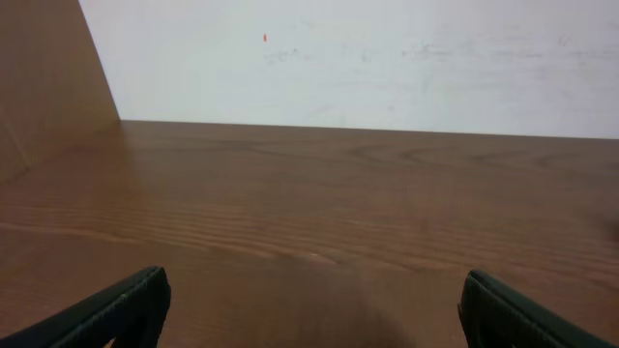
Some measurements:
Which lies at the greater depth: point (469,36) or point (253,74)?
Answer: point (253,74)
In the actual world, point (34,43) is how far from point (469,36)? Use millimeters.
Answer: 716 millimeters
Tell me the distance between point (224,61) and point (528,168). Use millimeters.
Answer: 546 millimeters
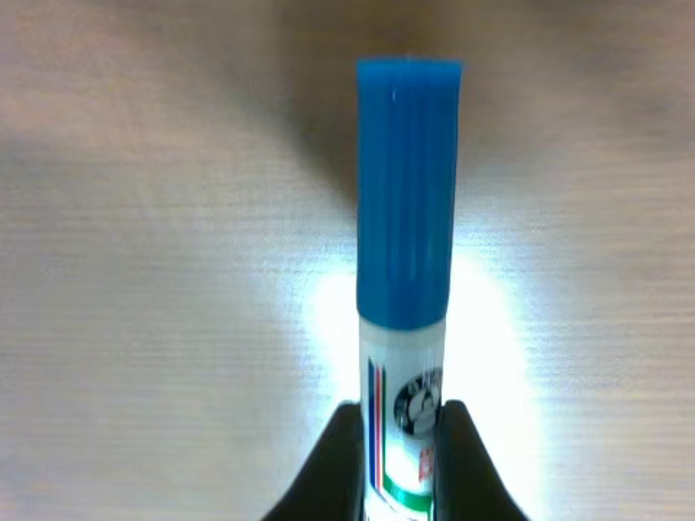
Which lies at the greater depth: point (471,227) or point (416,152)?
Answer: point (471,227)
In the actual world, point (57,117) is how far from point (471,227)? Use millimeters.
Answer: 106 millimeters
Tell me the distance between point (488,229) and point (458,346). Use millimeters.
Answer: 37 millimeters
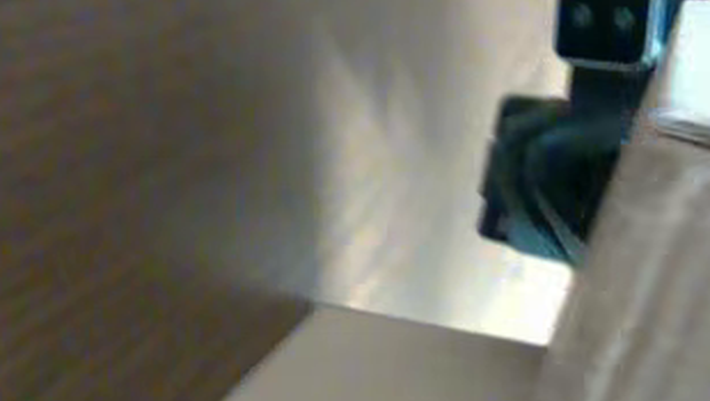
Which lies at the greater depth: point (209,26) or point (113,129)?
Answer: point (209,26)
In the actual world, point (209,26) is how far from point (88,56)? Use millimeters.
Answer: 51 millimeters
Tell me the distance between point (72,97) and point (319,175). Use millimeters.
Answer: 143 millimeters
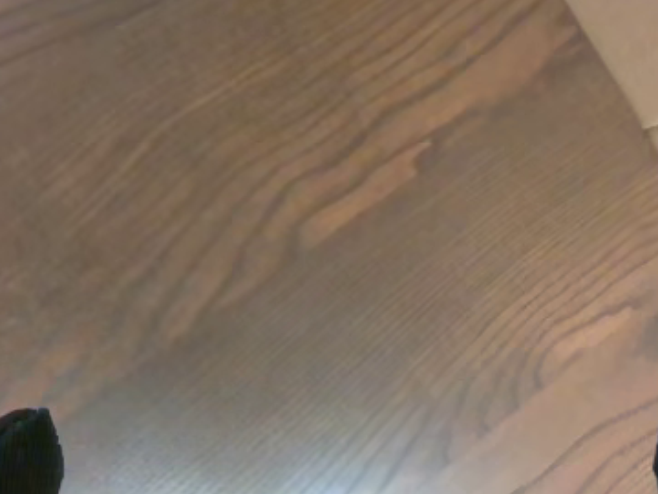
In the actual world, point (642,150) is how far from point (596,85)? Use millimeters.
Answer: 63 millimeters
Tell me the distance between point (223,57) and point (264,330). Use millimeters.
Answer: 185 millimeters
